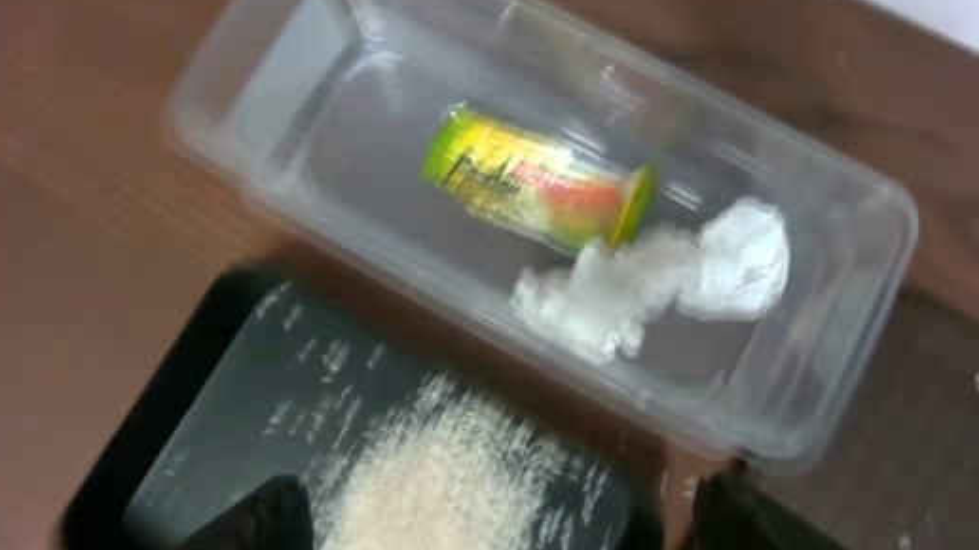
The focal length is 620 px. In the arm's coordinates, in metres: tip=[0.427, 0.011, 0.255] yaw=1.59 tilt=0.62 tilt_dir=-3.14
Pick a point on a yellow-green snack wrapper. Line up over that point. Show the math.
Yellow-green snack wrapper: pixel (517, 175)
Where the gripper would land: (488, 422)
Offset right in the image ≈ 0.016 m
Offset up in the image ≈ 0.143 m
Image right, in the arm's axes = (cos(yaw), sin(yaw)) = (cos(1.59), sin(1.59)) = (-0.019, 1.000)
Image up, in the arm's axes = (-sin(yaw), cos(yaw)) = (-1.000, -0.019)
Move = offset right × image right + offset up × image up = 0.016 × (-0.019, 1.000) + 0.143 × (-1.000, -0.019) = (-0.143, 0.013) m
New position = tip + move = (0.427, 0.011) + (-0.143, 0.013) = (0.284, 0.024) m
Length of the move = √((-0.143)² + 0.013²) = 0.144 m
Already lined up (within 0.02 m)? 0.144 ≥ 0.02, so no
